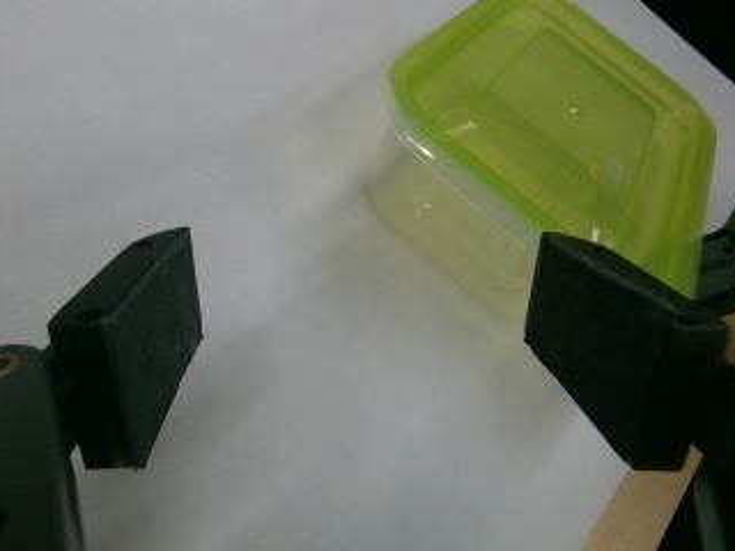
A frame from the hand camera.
Estimate the camera's range to the spot at (412,428).
a) 0.28 m
b) 0.15 m
=> b
Does the spot at (136,354) or the spot at (442,237) sit farther from the camera?
a) the spot at (136,354)
b) the spot at (442,237)
=> b
The spot at (694,251) or the spot at (221,425), which one's closer?
a) the spot at (694,251)
b) the spot at (221,425)
=> b
Calculate the distance from the spot at (366,384) to the spot at (81,157).
a) 0.11 m
b) 0.07 m
=> a
